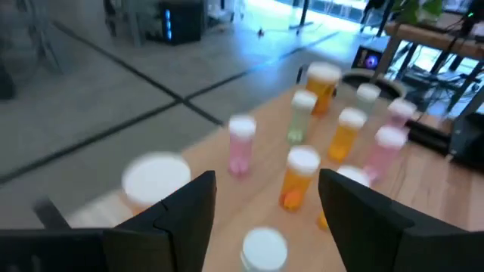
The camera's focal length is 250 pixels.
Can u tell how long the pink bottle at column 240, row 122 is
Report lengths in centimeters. Estimated 6.5 cm.
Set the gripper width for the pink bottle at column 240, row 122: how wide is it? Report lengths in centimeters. Looks like 2.1 cm.
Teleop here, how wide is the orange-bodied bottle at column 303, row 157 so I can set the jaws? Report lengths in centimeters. Roughly 2.2 cm.
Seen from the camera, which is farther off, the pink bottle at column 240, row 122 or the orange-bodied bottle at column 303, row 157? The pink bottle lies farther out.
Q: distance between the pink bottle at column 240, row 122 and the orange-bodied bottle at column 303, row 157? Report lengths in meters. They're about 0.071 m apart.
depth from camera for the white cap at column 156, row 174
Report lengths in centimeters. About 17.7 cm from the camera.
